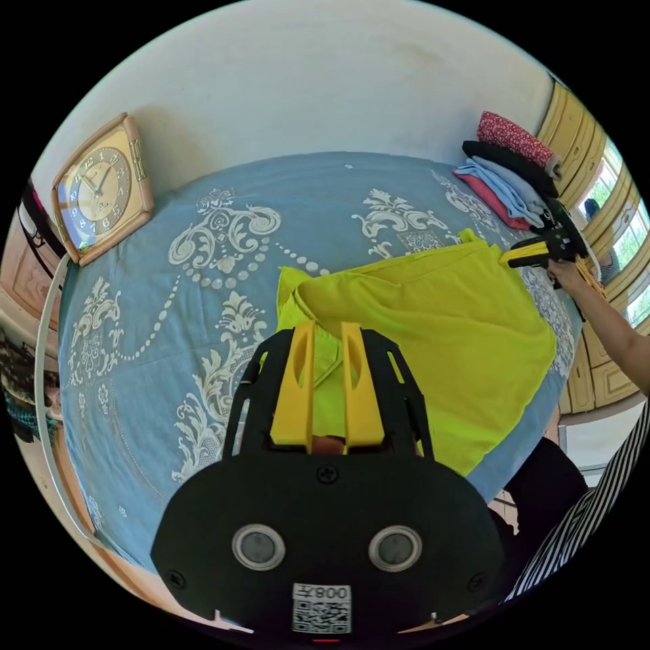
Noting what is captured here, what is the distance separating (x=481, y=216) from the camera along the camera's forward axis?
44.8 centimetres

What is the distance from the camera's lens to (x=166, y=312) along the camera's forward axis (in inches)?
9.99

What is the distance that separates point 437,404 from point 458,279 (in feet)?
0.77

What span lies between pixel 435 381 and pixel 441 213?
1.477 ft

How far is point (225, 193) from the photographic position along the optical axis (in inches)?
14.24

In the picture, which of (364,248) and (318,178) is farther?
(318,178)

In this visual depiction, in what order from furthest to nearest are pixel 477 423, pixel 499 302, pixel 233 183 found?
pixel 233 183
pixel 499 302
pixel 477 423

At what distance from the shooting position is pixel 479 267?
315mm

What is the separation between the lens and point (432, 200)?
0.43 meters

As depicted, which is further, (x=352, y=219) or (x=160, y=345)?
(x=352, y=219)

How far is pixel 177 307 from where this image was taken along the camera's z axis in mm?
258

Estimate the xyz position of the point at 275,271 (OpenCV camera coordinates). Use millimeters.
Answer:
(-86, -96, 294)

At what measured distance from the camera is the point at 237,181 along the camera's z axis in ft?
1.26

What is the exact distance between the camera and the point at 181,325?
0.817 ft

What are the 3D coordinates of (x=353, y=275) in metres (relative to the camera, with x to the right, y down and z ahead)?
(0.035, -0.081, 0.271)

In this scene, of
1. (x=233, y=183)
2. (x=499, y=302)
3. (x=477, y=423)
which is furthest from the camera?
(x=233, y=183)

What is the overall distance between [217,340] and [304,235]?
0.23 meters

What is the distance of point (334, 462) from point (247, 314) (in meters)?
0.25

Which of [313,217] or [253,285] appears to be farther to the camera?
[313,217]

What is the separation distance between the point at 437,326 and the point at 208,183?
66.1cm

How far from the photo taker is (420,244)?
350 mm

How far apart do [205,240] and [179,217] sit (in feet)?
0.52

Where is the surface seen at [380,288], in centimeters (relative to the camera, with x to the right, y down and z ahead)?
(7.9, -6.4, 28.1)
